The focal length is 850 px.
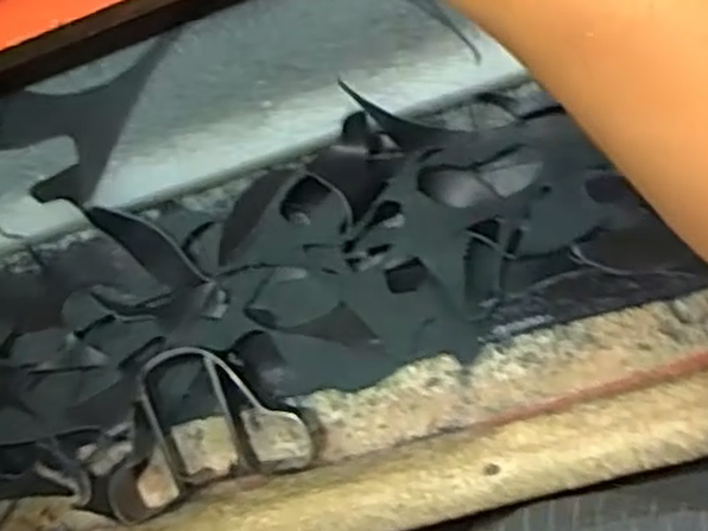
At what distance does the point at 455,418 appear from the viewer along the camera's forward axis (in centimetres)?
49.7

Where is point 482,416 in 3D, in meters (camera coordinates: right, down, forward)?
(0.075, 0.088, 0.495)

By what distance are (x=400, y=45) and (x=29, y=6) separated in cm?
21.1

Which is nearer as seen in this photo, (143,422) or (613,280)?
(613,280)

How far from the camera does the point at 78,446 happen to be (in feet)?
1.823

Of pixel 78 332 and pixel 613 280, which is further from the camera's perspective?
pixel 78 332

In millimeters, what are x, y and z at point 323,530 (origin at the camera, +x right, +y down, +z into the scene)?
(-17, 150, 481)

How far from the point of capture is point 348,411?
0.513 meters

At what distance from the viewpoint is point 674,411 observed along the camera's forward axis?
1.443 ft

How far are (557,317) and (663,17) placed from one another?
25.6 cm

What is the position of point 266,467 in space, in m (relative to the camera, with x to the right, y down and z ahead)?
(-0.053, 0.122, 0.514)

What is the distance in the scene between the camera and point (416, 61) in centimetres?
49.3

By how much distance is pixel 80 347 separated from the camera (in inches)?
21.71

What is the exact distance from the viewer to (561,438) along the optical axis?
45.0cm

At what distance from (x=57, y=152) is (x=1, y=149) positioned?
4.3cm

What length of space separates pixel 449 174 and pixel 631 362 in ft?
0.492

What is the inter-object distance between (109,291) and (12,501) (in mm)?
152

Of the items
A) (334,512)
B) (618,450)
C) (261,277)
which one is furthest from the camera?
(261,277)

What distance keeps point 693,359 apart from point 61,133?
1.347 feet

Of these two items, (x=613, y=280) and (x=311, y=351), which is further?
(x=311, y=351)

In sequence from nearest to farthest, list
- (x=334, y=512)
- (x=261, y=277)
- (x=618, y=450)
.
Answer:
1. (x=618, y=450)
2. (x=334, y=512)
3. (x=261, y=277)

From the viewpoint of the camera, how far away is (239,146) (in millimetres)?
525

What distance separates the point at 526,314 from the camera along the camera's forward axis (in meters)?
0.486
